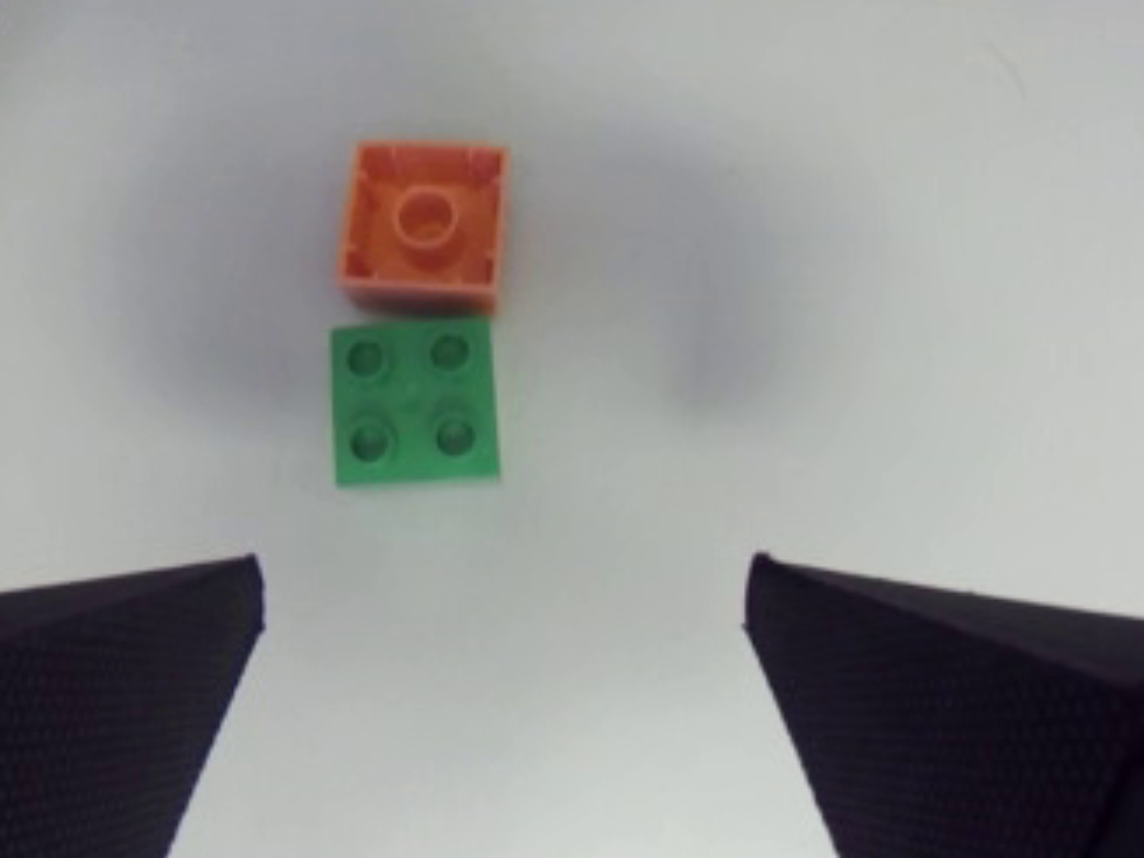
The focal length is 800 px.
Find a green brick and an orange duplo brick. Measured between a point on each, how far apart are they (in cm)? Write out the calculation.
Green brick: at (411, 365), depth ~ 15.2 cm
Orange duplo brick: at (425, 208), depth ~ 15.9 cm
Difference across the image ~ 3.2 cm
Depth difference = 15.9 - 15.2 = 0.7 cm
Straight-line distance = sqrt(difference across the image**2 + depth difference**2) = sqrt(3.2**2 + 0.7**2) = 3.3 cm
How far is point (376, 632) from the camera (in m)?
0.16
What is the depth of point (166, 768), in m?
0.07
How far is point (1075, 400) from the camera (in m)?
0.17
